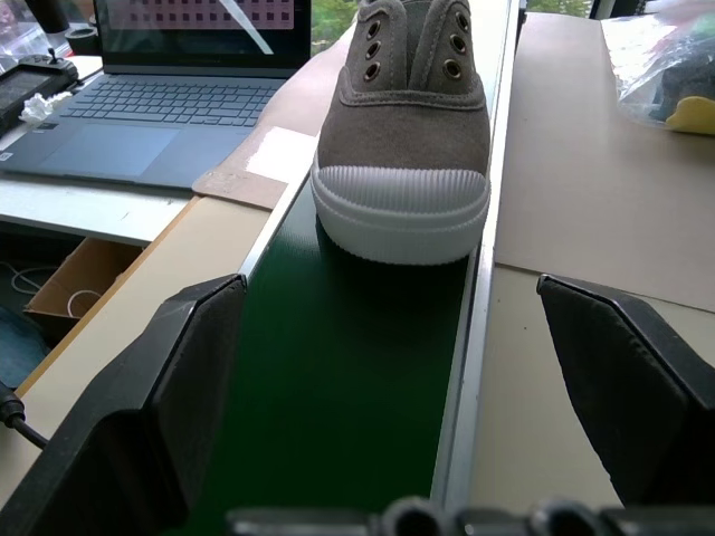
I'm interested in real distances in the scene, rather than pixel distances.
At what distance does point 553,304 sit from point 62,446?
9.3cm

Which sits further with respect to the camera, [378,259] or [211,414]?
[378,259]

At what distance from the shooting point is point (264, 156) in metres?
0.32

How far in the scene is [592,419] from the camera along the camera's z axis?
0.08 m

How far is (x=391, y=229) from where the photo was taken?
14.8cm

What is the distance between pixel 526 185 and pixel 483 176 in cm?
16.1

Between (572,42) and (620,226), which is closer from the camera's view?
(620,226)

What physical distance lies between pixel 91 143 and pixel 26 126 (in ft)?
0.46

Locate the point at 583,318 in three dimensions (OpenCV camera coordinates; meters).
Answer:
(0.044, 0.010, 0.085)

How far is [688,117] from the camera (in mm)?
309

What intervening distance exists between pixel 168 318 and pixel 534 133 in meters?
0.33

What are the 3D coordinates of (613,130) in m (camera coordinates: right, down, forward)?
(0.195, -0.106, 0.330)

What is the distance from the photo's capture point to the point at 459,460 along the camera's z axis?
11.6 centimetres

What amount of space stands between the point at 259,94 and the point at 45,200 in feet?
0.86

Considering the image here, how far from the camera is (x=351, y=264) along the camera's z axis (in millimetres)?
166

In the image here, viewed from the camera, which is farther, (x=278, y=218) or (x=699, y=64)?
(x=699, y=64)

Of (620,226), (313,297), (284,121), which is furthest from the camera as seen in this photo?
(284,121)

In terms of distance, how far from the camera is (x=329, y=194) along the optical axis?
0.517ft

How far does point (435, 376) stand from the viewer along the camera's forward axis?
0.434ft

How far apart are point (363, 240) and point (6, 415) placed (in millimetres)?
160

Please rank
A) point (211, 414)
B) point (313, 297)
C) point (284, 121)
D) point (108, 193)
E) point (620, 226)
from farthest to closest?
point (108, 193)
point (284, 121)
point (620, 226)
point (313, 297)
point (211, 414)

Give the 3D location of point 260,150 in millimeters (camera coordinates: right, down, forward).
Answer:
(-71, -88, 322)

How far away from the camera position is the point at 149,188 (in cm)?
43.1
